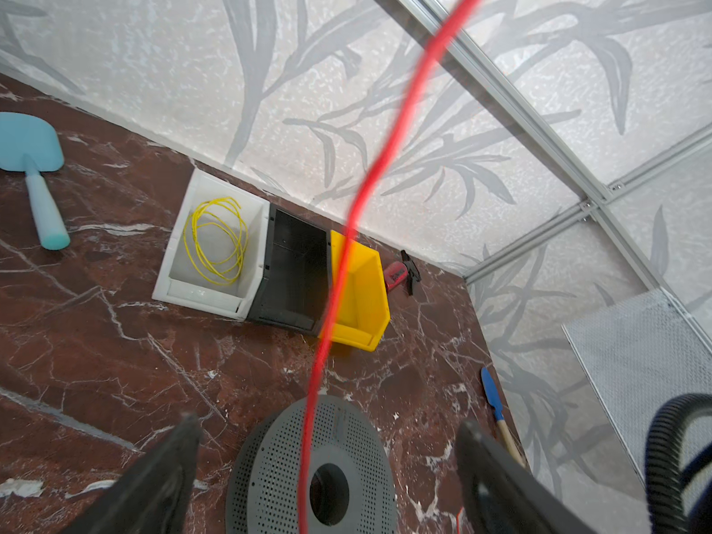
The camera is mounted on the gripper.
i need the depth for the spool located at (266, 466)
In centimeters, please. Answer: Close to 31.0 centimetres.
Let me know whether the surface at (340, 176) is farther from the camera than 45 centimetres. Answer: Yes
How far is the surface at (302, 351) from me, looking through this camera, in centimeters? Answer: Roughly 48.4 centimetres.
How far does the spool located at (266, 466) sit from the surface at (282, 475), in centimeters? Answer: Looks like 2.2 centimetres.
